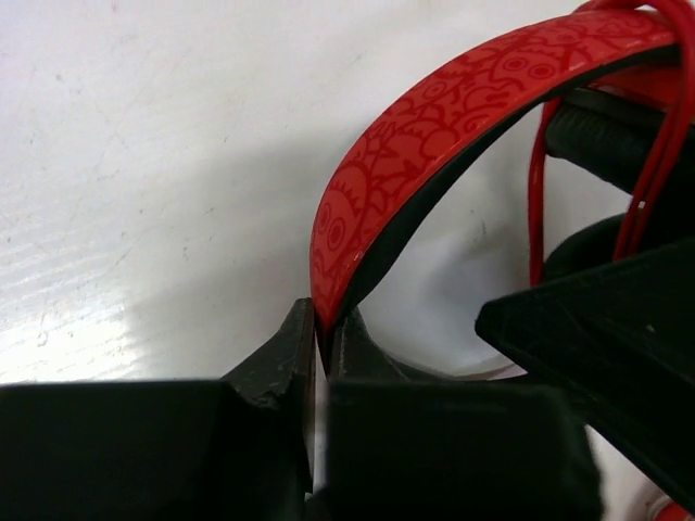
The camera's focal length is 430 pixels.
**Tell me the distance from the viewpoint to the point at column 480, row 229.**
8.6 inches.

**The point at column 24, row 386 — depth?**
1.3 inches.

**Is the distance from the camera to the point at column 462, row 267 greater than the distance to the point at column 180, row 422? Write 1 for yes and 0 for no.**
1

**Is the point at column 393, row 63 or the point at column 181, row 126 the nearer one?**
The point at column 181, row 126.

